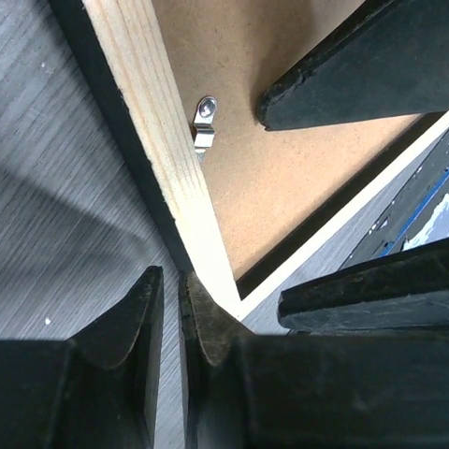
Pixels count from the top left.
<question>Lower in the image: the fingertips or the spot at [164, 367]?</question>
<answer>The spot at [164, 367] is lower in the image.</answer>
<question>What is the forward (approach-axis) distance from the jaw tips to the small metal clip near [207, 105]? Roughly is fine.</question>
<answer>It's 3 cm.</answer>
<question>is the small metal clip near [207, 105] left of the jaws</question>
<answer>no</answer>
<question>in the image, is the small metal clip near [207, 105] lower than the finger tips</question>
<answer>No.</answer>
